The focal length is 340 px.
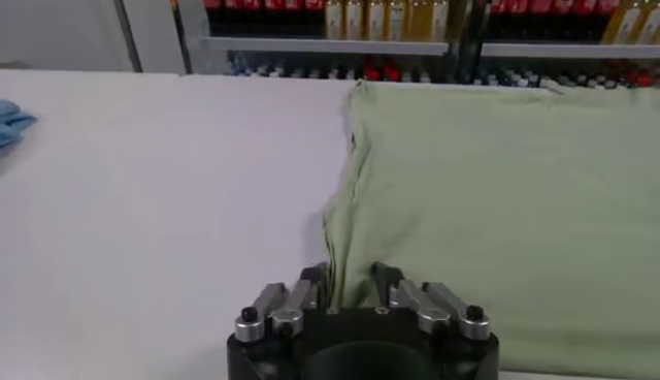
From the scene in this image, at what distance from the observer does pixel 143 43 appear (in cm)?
186.9

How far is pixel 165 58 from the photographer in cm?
190.5

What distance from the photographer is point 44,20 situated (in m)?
1.84

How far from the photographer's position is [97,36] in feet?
6.17

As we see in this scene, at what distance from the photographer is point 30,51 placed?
1.96 m
